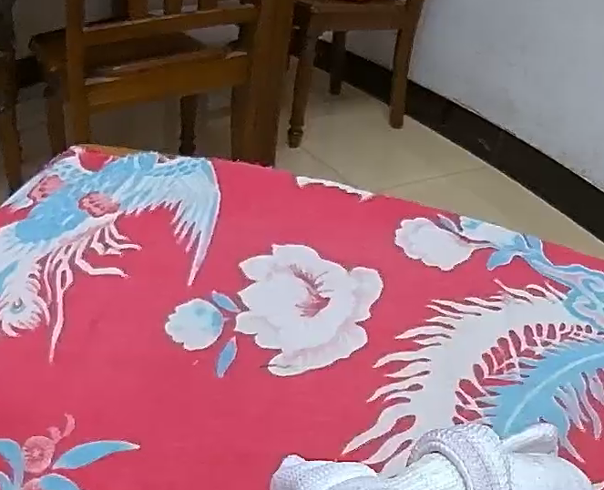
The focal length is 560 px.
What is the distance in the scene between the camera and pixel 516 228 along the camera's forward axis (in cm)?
137.6

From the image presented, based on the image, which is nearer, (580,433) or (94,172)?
(580,433)

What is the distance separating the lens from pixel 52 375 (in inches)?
7.21

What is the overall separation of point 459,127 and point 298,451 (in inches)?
66.68

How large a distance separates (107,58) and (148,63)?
0.082m

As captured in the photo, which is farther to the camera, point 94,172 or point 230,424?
point 94,172

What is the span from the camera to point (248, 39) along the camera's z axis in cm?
102.1

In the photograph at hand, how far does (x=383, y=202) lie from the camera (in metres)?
0.289

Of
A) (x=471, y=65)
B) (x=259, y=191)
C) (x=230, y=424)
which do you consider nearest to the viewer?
(x=230, y=424)

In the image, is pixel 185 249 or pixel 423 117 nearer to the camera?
pixel 185 249

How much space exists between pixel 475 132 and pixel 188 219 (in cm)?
156.2

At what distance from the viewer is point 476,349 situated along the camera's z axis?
206 mm

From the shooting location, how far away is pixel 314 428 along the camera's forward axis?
0.561 feet

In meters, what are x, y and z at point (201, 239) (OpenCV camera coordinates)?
(-0.045, -0.004, 0.251)

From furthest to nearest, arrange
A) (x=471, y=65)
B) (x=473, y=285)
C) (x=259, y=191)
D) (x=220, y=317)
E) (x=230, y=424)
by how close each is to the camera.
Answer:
1. (x=471, y=65)
2. (x=259, y=191)
3. (x=473, y=285)
4. (x=220, y=317)
5. (x=230, y=424)

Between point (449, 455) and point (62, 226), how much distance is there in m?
0.217

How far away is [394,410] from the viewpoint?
179 mm

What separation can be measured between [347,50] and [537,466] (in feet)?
6.817

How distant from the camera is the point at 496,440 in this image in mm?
108

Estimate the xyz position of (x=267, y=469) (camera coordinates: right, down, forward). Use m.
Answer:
(-0.012, 0.065, 0.158)

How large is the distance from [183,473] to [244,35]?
989 mm

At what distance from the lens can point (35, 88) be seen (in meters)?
2.138

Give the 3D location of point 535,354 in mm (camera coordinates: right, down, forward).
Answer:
(92, 42, 207)
